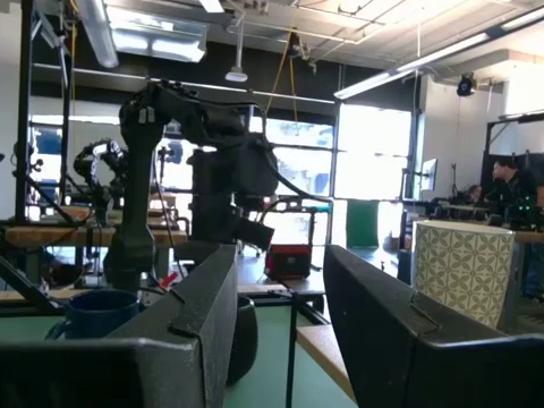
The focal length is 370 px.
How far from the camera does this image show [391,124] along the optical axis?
477.4 centimetres

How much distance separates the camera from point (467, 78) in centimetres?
449.2

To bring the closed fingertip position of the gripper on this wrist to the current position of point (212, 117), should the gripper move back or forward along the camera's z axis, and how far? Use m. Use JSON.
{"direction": "forward", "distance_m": 0.344}

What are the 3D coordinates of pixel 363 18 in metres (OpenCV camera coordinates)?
(0.891, -1.816, 3.634)

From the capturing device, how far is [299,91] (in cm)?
455.6

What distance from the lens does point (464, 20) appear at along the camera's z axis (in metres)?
3.58

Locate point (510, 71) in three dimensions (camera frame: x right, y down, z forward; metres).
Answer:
(2.824, -1.565, 4.453)

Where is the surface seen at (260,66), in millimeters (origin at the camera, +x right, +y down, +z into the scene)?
(-148, -1668, 4457)

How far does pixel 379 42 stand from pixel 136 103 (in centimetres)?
406.3

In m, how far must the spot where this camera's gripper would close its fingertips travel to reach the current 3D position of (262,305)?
0.68

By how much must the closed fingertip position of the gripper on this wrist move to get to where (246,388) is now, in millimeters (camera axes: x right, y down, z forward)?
(-39, 219, 361)

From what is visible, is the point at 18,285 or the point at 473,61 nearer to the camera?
the point at 18,285

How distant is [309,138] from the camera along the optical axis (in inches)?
181.92

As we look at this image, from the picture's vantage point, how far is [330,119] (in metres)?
4.66

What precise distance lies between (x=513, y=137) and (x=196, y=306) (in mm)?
4681

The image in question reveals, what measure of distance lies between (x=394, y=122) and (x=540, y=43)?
161.2 cm

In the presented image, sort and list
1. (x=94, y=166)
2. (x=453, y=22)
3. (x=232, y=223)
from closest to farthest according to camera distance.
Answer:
(x=232, y=223), (x=94, y=166), (x=453, y=22)

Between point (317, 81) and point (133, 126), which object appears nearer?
point (133, 126)

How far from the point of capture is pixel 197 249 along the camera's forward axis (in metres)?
0.41

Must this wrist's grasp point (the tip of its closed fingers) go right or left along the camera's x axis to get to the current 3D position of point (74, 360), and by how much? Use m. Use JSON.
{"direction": "left", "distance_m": 0.024}

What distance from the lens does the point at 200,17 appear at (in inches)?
142.36

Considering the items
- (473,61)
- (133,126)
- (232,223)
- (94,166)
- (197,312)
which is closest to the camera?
(197,312)

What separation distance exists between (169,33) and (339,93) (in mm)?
2101

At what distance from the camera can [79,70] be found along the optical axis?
4.06 meters

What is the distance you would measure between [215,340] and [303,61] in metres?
4.83

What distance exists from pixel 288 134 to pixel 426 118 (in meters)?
1.71

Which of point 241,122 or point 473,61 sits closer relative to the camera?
point 241,122
